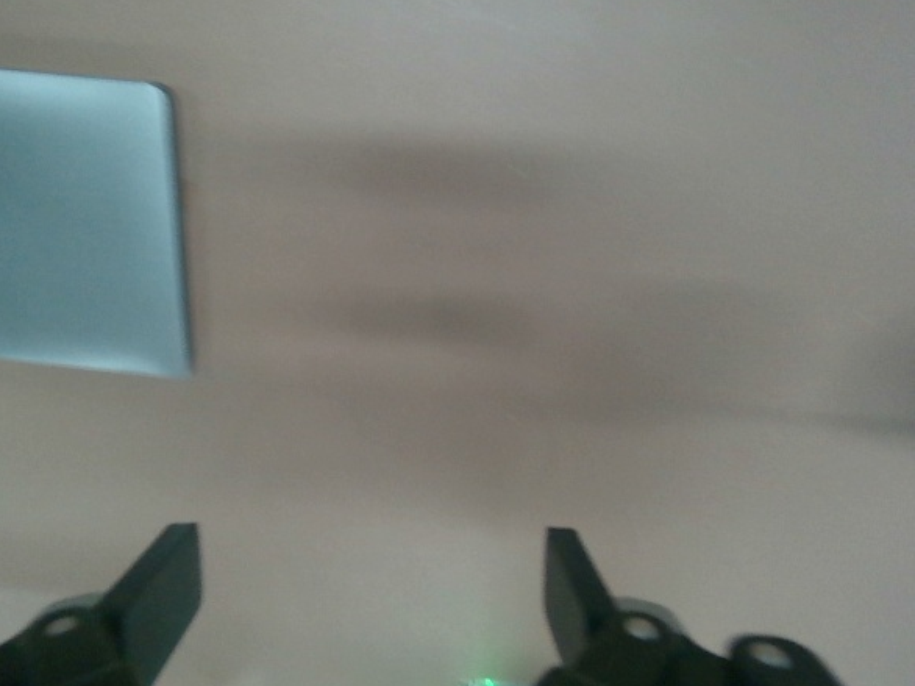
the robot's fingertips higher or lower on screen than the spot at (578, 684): higher
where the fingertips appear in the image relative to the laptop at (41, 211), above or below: below
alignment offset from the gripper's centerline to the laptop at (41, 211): left 10 inches, then up 4 inches
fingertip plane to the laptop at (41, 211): 11 inches
